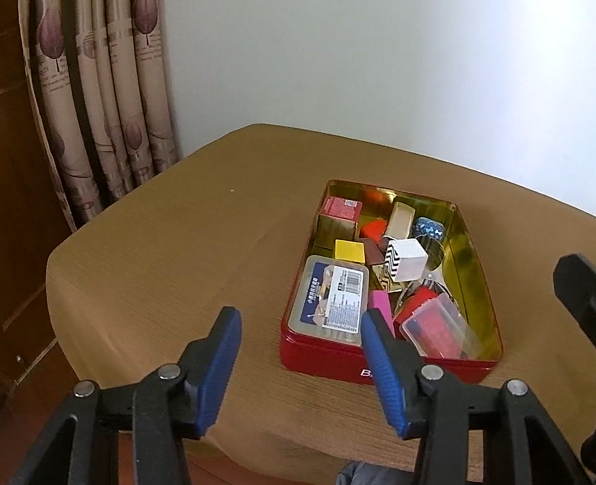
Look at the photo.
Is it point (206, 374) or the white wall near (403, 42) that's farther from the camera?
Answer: The white wall near (403, 42).
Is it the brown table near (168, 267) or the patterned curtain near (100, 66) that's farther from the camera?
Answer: The patterned curtain.
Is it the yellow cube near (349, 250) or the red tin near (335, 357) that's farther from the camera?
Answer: The yellow cube.
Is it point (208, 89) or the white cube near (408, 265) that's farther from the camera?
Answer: Point (208, 89).
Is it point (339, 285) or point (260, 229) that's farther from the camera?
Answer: Point (260, 229).
